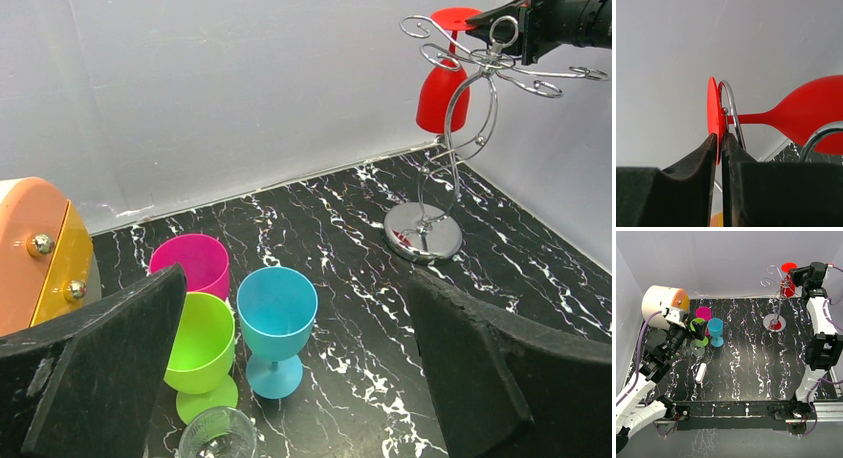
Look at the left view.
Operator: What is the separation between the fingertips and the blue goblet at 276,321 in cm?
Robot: 30.9 cm
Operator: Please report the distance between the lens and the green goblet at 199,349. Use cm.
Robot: 39.6 cm
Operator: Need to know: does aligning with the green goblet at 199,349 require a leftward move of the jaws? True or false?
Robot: True
